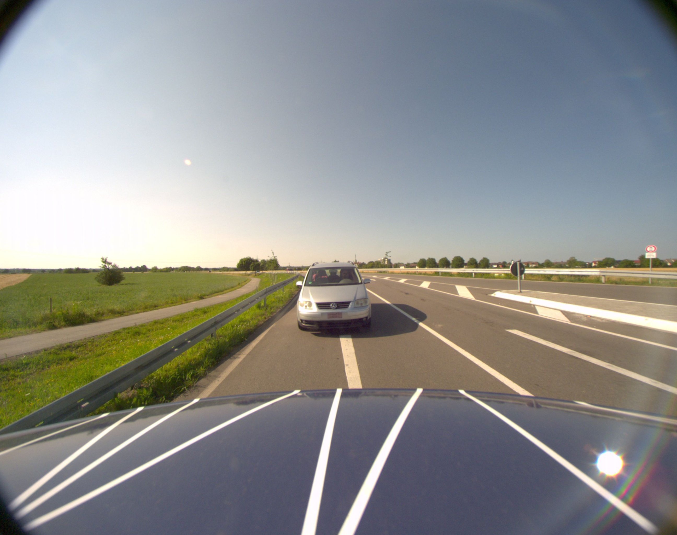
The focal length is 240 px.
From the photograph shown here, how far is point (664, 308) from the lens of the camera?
710 centimetres

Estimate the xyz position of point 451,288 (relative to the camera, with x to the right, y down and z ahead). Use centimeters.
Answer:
(655, 106, 1390)

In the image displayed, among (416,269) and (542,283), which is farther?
(416,269)

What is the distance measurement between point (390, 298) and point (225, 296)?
20.9 metres

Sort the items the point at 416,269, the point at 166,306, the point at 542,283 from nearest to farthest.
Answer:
the point at 542,283
the point at 166,306
the point at 416,269

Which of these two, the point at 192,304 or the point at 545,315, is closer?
the point at 545,315

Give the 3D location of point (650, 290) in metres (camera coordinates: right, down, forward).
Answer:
(13.79, 0.90, 10.54)

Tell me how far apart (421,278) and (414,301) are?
42.0 feet

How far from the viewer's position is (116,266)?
5604 cm

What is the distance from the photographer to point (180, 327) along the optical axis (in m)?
10.4

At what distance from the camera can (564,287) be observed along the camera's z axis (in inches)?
497

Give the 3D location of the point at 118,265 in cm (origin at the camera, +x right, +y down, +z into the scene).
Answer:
(-5244, -118, 5637)

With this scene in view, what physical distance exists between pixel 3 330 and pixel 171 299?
9.82 metres

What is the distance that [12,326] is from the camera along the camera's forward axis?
1009cm

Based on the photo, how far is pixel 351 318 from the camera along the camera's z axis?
508 cm

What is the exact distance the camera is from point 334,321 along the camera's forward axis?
5.02 metres

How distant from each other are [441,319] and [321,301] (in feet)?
12.2

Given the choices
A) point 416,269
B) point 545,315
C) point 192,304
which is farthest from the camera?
point 416,269

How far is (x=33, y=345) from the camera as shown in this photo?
7.79 metres

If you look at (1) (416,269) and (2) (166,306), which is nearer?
(2) (166,306)

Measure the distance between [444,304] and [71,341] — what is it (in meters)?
13.2

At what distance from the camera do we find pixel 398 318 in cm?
712

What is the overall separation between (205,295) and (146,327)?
18099mm
